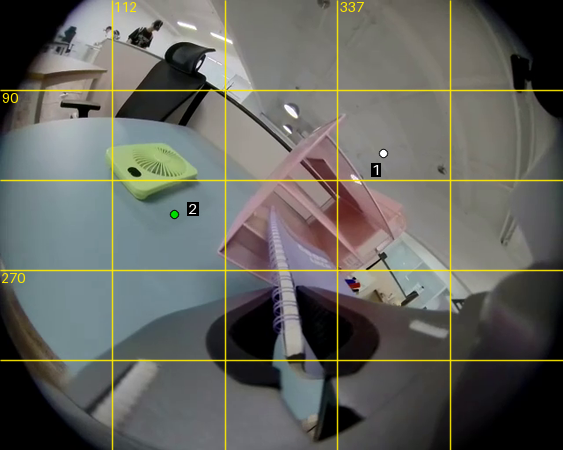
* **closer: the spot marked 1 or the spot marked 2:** the spot marked 2
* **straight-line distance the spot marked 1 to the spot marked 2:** 4.9 meters
